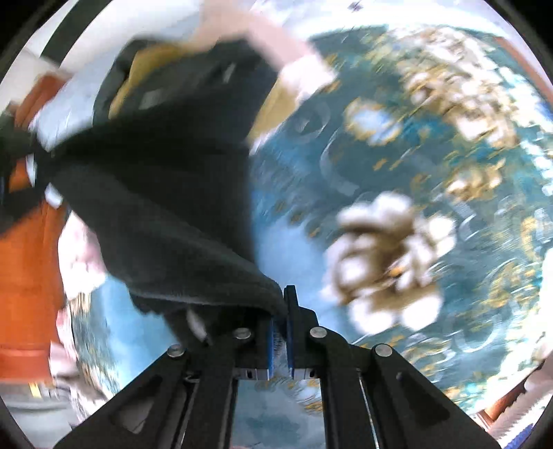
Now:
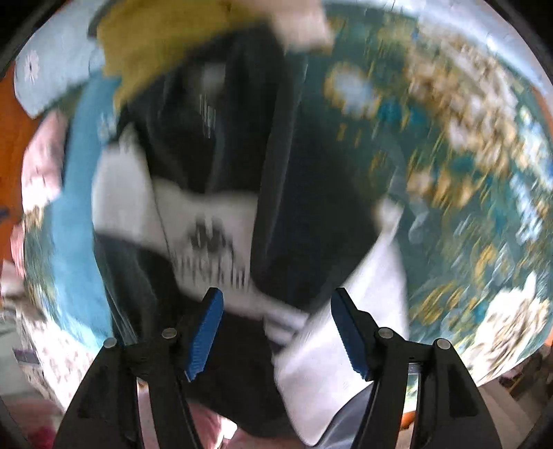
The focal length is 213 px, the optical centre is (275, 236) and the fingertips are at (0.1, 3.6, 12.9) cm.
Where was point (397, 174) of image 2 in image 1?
[435, 186]
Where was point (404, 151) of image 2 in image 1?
[434, 162]
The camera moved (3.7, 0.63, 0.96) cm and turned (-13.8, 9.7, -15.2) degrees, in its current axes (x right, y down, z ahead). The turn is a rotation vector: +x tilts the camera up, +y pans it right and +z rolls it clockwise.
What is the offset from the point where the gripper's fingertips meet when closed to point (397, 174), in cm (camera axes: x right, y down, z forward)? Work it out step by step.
In image 1: (435, 186)
Lens distortion: too large to triangulate
Depth ≈ 20.4 cm
Right of the camera ≈ 13.8 cm
Down from the camera ≈ -7.0 cm
From the fingertips = (right, down, depth) - fingertips = (13.8, -7.0, 20.4) - (0.1, 3.6, 12.9) = (13.7, -10.6, 7.5) cm
Would the fingertips close on that exact spot? no
